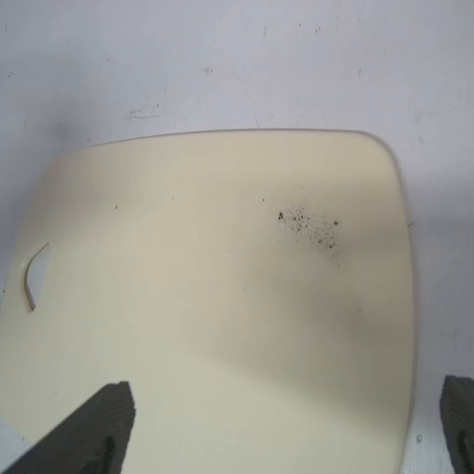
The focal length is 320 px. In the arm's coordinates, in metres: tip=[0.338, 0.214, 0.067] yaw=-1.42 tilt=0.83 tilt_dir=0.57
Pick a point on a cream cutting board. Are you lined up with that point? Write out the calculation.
Cream cutting board: pixel (227, 289)
Where the gripper would land, going straight down: (303, 357)
Error right in the image ≈ -0.038 m
Error up in the image ≈ 0.027 m
Image right, in the arm's axes = (cos(yaw), sin(yaw)) = (cos(-1.42), sin(-1.42)) = (0.150, -0.989)
Image up, in the arm's axes = (-sin(yaw), cos(yaw)) = (0.989, 0.150)
Move = error right × image right + error up × image up = -0.038 × (0.150, -0.989) + 0.027 × (0.989, 0.150) = (0.021, 0.042) m
Target = tip + move = (0.338, 0.214) + (0.021, 0.042) = (0.359, 0.256) m
Length of the move = √(0.021² + 0.042²) = 0.047 m
Lined up (within 0.02 m)? 0.047 ≥ 0.02, so no
